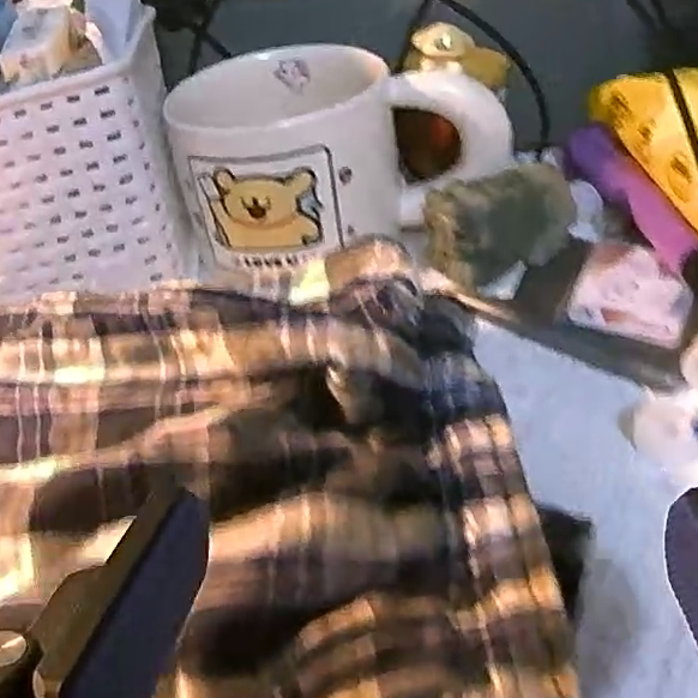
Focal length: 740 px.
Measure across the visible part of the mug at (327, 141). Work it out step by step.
Physical size ≈ 13.5 cm
Edge pixels: (179, 185), (493, 94)
Apparent size = sqrt((493 - 179)^2 + (185 - 94)^2) = 327 px
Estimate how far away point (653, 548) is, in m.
0.200
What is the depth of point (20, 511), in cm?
15.8
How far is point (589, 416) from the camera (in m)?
0.244
